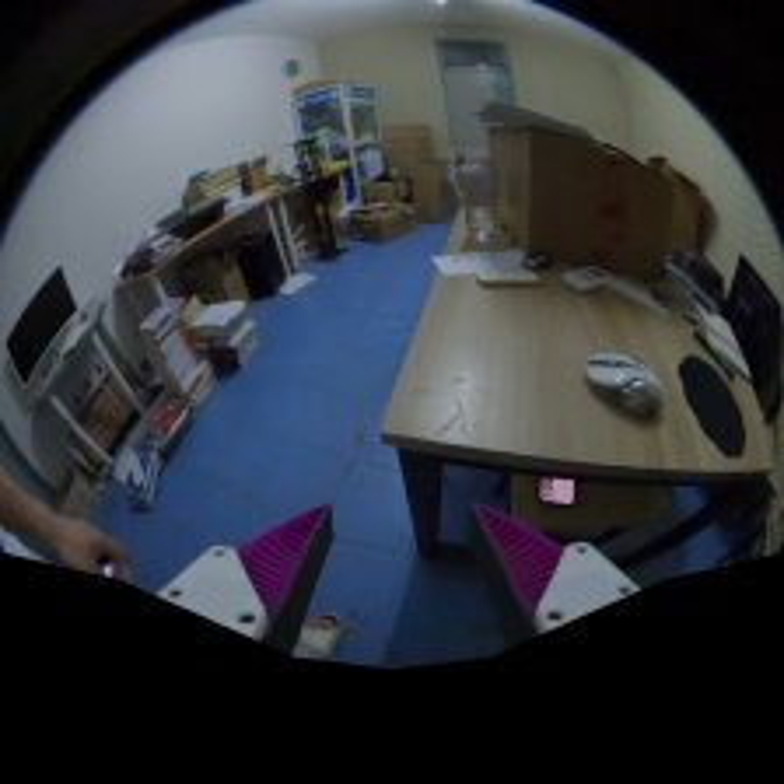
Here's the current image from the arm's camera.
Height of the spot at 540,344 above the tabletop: 0.0 centimeters
